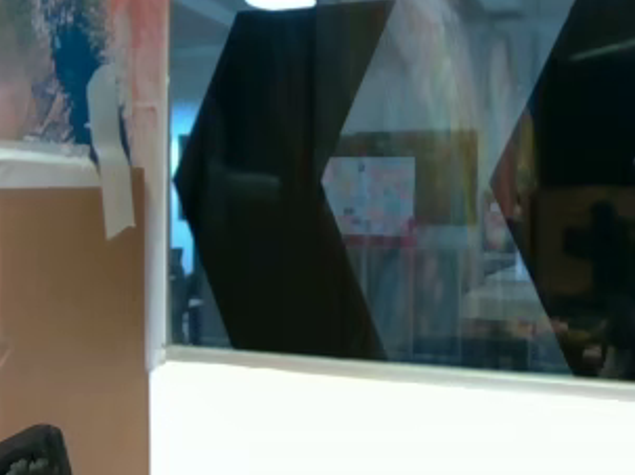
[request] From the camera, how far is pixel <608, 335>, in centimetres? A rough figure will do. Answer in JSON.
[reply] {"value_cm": 71}
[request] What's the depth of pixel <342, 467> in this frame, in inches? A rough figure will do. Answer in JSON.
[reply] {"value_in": 31}
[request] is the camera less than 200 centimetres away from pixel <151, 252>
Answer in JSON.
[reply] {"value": true}
